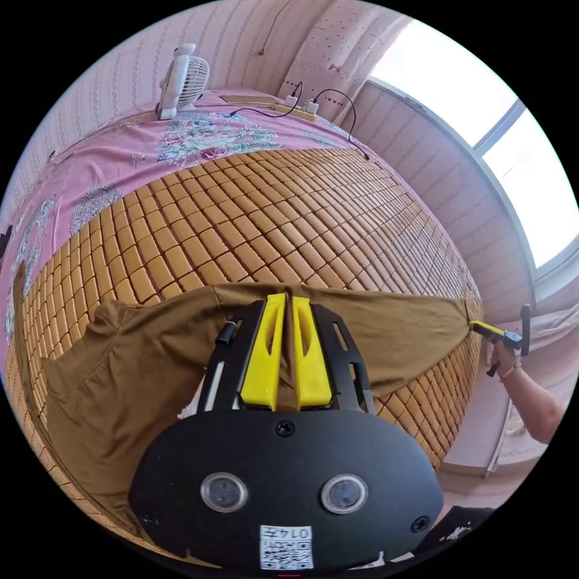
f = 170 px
Which has the lower depth value, the point at x=267, y=208 or the point at x=376, y=228?
Between the point at x=267, y=208 and the point at x=376, y=228, the one that comes first in depth is the point at x=267, y=208.

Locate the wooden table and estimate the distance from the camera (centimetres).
No wooden table in view, so I can't say.

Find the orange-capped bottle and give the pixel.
I can't find the orange-capped bottle in this picture.

